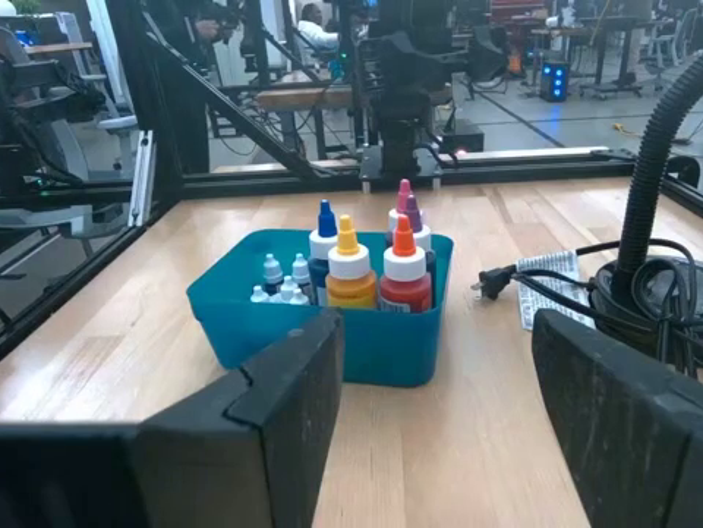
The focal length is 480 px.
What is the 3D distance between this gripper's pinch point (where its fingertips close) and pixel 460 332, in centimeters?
28.8

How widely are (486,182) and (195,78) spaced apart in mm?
454

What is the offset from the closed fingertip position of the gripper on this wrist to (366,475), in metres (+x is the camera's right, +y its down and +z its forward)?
(-0.012, 0.101, 0.162)

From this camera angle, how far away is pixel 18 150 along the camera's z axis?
769 mm

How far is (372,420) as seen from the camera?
1.009ft

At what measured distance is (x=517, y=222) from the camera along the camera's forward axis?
580 mm

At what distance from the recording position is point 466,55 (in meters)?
0.523

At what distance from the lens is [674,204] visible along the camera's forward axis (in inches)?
23.41

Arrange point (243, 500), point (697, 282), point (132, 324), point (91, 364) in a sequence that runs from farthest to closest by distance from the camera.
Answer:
point (132, 324) → point (91, 364) → point (697, 282) → point (243, 500)

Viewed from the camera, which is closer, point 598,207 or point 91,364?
point 91,364

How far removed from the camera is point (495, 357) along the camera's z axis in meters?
0.352

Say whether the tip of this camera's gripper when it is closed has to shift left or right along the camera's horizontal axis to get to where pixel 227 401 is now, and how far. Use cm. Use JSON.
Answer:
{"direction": "left", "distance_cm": 3.7}

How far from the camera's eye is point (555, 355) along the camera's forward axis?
90mm

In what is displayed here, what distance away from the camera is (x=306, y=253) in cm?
42.0

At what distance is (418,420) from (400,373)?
0.033 meters

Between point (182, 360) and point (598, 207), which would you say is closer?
point (182, 360)

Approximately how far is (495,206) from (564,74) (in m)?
3.813

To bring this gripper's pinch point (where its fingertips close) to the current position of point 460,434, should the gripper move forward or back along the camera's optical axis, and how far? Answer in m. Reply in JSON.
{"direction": "forward", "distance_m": 0.181}

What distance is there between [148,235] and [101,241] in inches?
5.24

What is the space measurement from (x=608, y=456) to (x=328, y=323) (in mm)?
55

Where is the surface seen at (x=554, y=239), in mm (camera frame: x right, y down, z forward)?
(232, -28, 526)

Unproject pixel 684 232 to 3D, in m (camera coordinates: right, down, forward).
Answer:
(0.386, -0.037, 0.516)

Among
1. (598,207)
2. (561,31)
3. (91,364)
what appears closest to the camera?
(91,364)

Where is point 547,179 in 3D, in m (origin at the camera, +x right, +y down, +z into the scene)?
(0.306, -0.132, 0.719)

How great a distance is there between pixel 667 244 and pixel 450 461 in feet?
0.931

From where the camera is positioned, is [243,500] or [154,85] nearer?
[243,500]

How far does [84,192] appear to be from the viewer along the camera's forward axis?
2.532 ft
